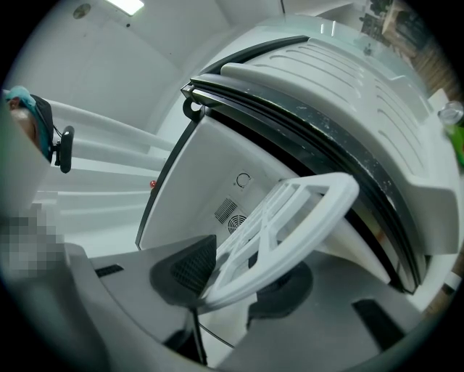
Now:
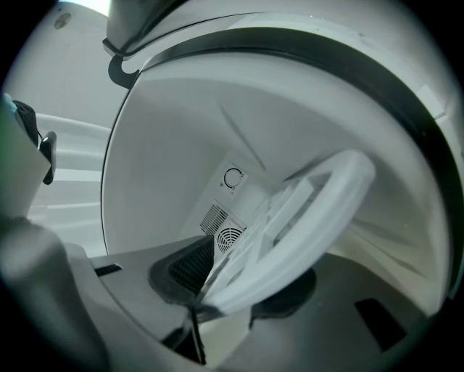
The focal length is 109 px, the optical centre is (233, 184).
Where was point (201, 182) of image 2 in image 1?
[220, 181]
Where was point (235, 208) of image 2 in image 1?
[243, 201]
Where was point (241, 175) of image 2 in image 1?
[249, 178]
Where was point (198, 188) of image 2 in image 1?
[217, 185]
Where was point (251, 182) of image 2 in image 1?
[256, 183]
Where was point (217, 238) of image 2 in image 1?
[227, 223]
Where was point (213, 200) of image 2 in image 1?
[227, 195]
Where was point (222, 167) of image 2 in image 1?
[236, 172]
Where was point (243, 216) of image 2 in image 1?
[249, 207]
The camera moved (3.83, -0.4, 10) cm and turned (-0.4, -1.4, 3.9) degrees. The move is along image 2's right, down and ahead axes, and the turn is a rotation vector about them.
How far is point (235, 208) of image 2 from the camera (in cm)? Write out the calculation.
In image 1: (243, 201)
Lens distortion: small
With the camera's turn undone = (243, 201) rotated by (0.4, 1.4, -3.9) degrees = (247, 199)
Parallax in x = 247 − 235 = 12 px
Pixels from centre = 247 − 233 = 14 px
Depth = (focal length × move right − pixels from centre × move ahead) / parallax = (109 × 3.83 − 14 × 10) / 12 = (417.47 − 140) / 12 = 277.47 / 12 = 23.1 cm
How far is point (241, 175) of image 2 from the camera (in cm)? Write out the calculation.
In image 1: (249, 178)
Lens distortion: small
With the camera's turn undone = (249, 178) rotated by (0.4, 1.4, -3.9) degrees = (251, 176)
Parallax in x = 251 − 241 = 10 px
Pixels from centre = 251 − 233 = 18 px
Depth = (focal length × move right − pixels from centre × move ahead) / parallax = (109 × 3.83 − 18 × 10) / 10 = (417.47 − 180) / 10 = 237.47 / 10 = 23.7 cm
